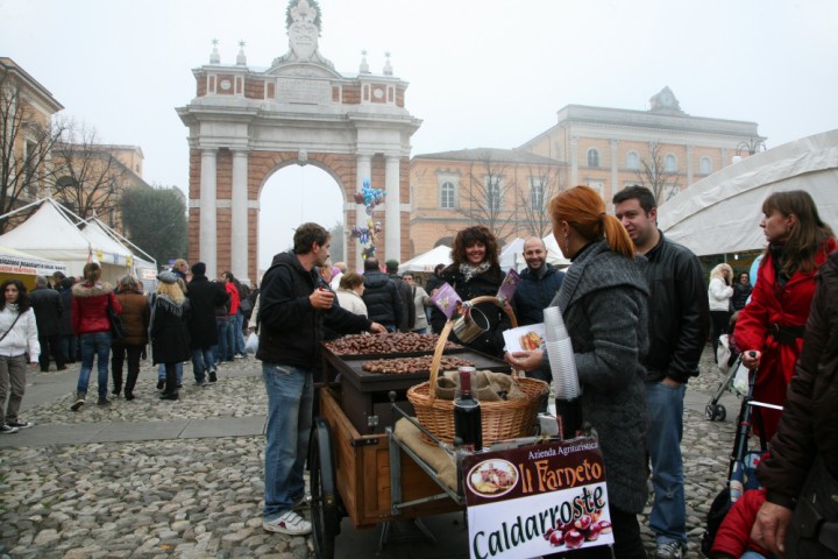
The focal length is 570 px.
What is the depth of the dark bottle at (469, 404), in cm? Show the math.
Edge pixels: (465, 367), (468, 448)
Actual size ≈ 28.3 cm
Size in pixels = √((468 - 465)² + (448 - 367)²) = 81 px
Distance from the camera = focal length × actual size / size in pixels = 570 × 28.3 / 81 = 199.1 cm
